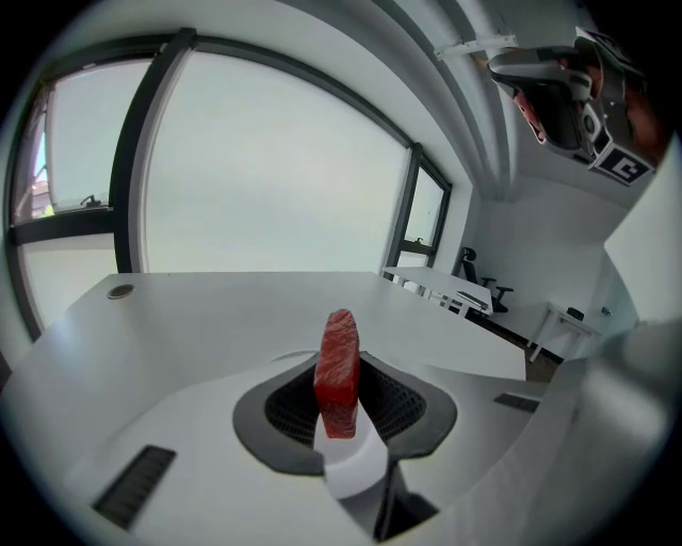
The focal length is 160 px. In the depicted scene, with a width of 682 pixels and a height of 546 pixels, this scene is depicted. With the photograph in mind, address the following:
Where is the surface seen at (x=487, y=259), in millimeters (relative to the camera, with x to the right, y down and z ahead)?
(2368, -243, 2080)

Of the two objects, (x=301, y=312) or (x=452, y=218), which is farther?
(x=452, y=218)

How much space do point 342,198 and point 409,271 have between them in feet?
2.05

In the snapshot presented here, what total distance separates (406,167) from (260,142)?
111.9 centimetres

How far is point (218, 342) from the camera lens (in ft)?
0.65

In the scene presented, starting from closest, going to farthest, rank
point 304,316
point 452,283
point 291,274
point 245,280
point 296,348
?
point 296,348 → point 304,316 → point 245,280 → point 291,274 → point 452,283

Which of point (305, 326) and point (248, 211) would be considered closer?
point (305, 326)

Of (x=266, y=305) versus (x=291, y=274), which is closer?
(x=266, y=305)

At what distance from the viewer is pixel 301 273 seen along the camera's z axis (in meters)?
0.53

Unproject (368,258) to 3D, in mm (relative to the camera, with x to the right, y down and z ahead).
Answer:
(217, -130, 1293)

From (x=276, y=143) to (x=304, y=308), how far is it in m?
0.78

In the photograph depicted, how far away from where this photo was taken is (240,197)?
61.8cm

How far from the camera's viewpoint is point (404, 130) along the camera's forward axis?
918 millimetres

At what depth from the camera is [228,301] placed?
0.30m

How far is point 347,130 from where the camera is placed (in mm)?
782

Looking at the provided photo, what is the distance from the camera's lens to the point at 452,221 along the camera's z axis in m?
1.65

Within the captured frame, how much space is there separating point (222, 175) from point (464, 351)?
1016 millimetres

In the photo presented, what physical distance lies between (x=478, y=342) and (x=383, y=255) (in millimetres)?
1139

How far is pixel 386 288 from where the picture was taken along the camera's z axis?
0.56 metres

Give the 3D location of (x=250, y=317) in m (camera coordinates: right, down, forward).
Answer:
(-0.170, 0.080, 0.273)

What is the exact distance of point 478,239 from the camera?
7.055 feet

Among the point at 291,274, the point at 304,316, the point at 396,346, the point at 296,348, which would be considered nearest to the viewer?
the point at 296,348

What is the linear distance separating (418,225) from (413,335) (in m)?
1.49
